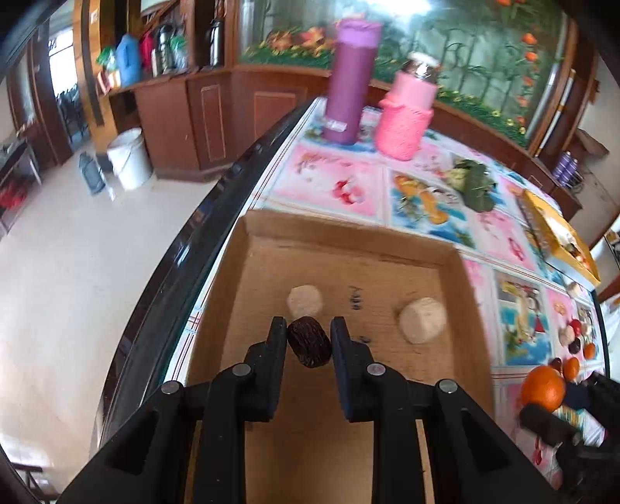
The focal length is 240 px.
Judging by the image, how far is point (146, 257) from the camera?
1030 mm

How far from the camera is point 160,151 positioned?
1200 mm

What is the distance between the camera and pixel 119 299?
877 mm

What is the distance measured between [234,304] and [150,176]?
1.786 meters

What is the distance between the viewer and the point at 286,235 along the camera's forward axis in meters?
0.211

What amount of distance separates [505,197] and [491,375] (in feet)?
1.409

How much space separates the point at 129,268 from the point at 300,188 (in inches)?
45.82

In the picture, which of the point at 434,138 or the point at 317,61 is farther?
the point at 317,61

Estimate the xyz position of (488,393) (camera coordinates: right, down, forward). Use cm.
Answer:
(13.5, 9.9, 12.0)

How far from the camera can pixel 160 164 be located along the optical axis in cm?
128.2

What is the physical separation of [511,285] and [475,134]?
3.825 ft

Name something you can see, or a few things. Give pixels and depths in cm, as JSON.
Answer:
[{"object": "dark brown wrinkly fruit", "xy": [309, 341], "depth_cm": 11.6}, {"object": "cardboard tray", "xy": [348, 232], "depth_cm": 20.2}]

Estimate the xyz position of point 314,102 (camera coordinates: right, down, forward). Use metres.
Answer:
(0.012, -0.354, 0.447)

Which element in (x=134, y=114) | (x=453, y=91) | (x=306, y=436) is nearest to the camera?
(x=306, y=436)

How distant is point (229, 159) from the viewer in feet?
4.499

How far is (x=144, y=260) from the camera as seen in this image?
101.7cm

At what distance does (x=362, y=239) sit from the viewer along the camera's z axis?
0.674ft

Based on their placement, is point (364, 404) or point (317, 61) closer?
point (364, 404)
